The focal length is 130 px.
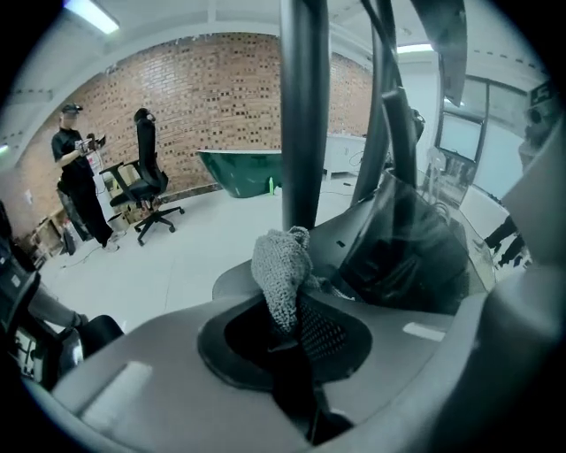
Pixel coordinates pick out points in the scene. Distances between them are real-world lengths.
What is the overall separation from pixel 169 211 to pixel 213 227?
0.706 m

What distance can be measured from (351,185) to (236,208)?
1.874 metres

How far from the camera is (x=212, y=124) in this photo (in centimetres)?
148.9

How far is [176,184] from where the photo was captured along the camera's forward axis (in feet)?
5.571

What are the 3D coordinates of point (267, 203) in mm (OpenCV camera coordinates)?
(-199, -242, 1617)

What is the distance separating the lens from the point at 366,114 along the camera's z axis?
2.126 meters

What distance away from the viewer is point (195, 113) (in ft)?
4.279

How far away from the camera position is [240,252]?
1.028 meters

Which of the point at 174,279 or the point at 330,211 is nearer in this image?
the point at 174,279

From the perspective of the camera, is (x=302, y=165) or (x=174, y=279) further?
(x=174, y=279)

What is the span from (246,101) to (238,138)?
1.846ft

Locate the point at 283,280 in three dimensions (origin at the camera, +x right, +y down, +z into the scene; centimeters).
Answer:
(0.0, 3.9, 8.7)

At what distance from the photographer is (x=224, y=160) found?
52.33 inches

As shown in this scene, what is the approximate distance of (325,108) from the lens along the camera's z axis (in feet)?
0.339

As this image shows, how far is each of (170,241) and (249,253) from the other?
0.845m

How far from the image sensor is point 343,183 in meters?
2.163

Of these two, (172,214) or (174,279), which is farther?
(172,214)

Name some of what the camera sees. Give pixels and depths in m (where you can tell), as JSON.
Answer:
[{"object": "green tub", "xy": [243, 172], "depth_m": 1.504}, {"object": "crumpled black bag", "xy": [416, 249]}, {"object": "standing person", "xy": [75, 187]}, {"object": "grey knitted cloth", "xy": [281, 266], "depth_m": 0.092}, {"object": "office chair", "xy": [146, 190]}]
